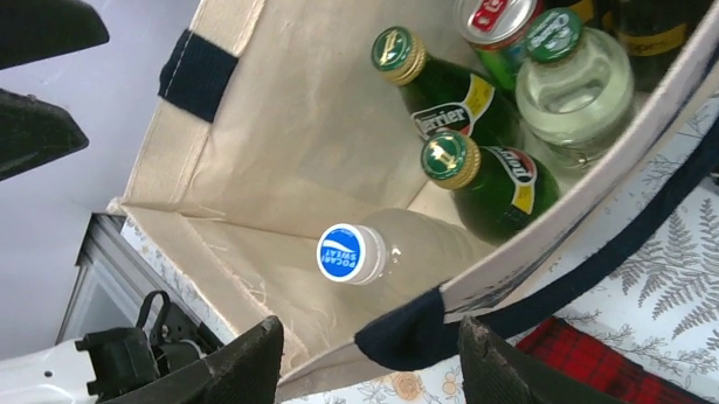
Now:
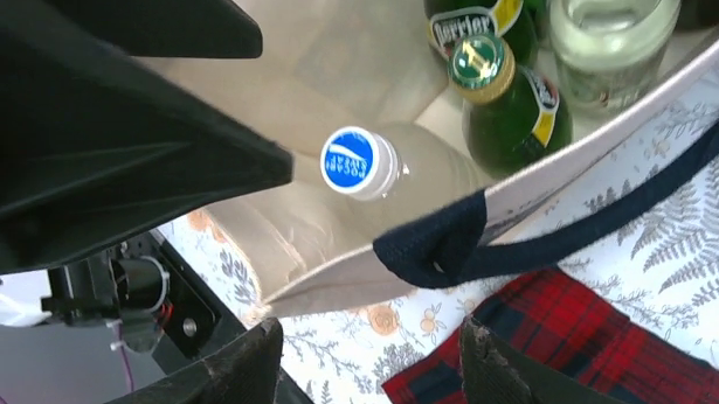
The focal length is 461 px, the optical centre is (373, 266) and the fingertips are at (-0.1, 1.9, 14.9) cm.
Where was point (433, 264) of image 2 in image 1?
[408, 350]
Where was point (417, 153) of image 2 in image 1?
[404, 237]
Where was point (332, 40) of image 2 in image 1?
[328, 141]
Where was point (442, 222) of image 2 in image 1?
[407, 316]
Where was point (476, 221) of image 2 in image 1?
[437, 311]
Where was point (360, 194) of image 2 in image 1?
[354, 280]
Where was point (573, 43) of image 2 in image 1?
[540, 123]
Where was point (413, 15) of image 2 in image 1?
[399, 110]
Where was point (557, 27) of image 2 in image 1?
[523, 110]
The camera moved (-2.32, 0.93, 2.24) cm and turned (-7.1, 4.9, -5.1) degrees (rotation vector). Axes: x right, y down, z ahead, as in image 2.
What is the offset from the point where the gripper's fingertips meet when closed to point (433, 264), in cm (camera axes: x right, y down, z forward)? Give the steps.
Same point in image 1: (408, 350)
Lens distortion: small
Without the rotation = (408, 350) rotated by (7.1, -4.9, 5.1) degrees = (363, 293)
Shift in x = 363 - 433 = -70 px
Pixels from centre = 363 - 373 = -10 px
Depth = (focal length * move right - pixels from centre * move ahead) / shift = (461 * (-2.32) - (-10) * 2.24) / (-70) = (-1069.52 - (-22.4)) / (-70) = -1047.12 / (-70) = 15.0 cm
Right of the camera = (x - centre x) * depth / focal length = (433 - 373) * 15.0 / 461 = 2.0 cm
Down from the camera = (y - centre y) * depth / focal length = (264 - 266) * 15.0 / 461 = -0.1 cm
From the fingertips = (right, down, depth) - fingertips = (2.0, -0.1, 15.0) - (-0.1, 1.9, 14.9) = (2.1, -2.0, 0.1) cm
Between the fingers? no
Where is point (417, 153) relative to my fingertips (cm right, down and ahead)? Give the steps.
Same point in image 1: (404, 237)
Lens distortion: small
Without the rotation = (404, 237) rotated by (7.1, -4.9, 5.1) degrees = (370, 180)
Shift in x = 370 - 417 = -47 px
Pixels from centre = 370 - 373 = -3 px
Depth = (focal length * move right - pixels from centre * move ahead) / shift = (461 * (-2.32) - (-3) * 2.24) / (-47) = (-1069.52 - (-6.72)) / (-47) = -1062.8 / (-47) = 22.6 cm
Right of the camera = (x - centre x) * depth / focal length = (417 - 373) * 22.6 / 461 = 2.2 cm
Down from the camera = (y - centre y) * depth / focal length = (153 - 266) * 22.6 / 461 = -5.5 cm
From the fingertips = (right, down, depth) - fingertips = (2.2, -5.5, 22.6) - (-0.1, 1.9, 14.9) = (2.3, -7.4, 7.7) cm
Between the fingers? no
